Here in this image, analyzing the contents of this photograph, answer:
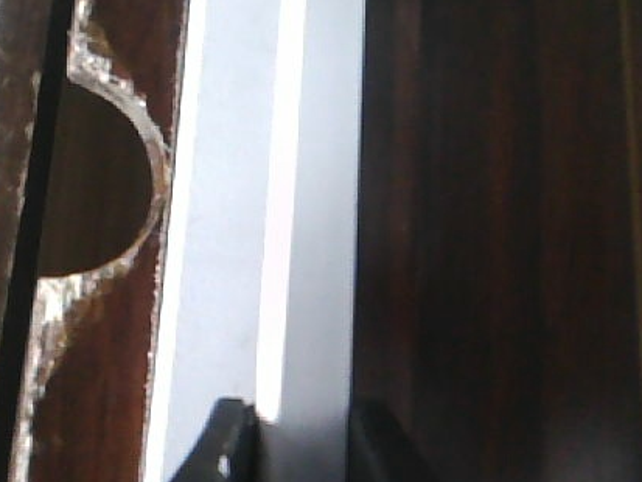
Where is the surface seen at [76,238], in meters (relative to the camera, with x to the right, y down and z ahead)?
(-0.055, -0.001, 0.171)

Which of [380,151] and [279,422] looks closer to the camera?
[279,422]

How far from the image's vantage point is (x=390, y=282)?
206 millimetres

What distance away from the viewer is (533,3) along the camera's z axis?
9.50 inches

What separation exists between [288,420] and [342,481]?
1.1 centimetres

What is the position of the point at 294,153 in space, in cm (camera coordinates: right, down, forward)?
(-0.4, -1.2, 10.7)

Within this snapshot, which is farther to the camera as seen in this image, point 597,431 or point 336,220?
point 597,431

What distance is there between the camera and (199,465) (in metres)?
0.090

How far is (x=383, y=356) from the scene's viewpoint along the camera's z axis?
201mm

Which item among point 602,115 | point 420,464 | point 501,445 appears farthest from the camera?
point 602,115

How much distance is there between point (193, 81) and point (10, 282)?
0.060 m

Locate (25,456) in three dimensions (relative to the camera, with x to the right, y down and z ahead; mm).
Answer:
(-62, 45, 160)

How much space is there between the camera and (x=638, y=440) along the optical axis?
0.751ft

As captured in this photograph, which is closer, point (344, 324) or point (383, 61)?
point (344, 324)

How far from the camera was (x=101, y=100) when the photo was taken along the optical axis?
0.180m

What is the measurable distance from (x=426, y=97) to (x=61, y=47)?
10.1 centimetres

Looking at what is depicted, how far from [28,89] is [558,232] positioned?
0.152 m

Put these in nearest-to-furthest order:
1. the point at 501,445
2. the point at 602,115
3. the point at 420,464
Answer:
the point at 420,464
the point at 501,445
the point at 602,115

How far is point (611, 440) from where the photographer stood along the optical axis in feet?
0.738

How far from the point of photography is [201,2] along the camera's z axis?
154mm

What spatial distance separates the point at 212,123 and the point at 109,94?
0.149 ft

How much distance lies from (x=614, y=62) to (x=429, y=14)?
0.070 m

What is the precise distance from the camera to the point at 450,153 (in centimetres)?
22.1
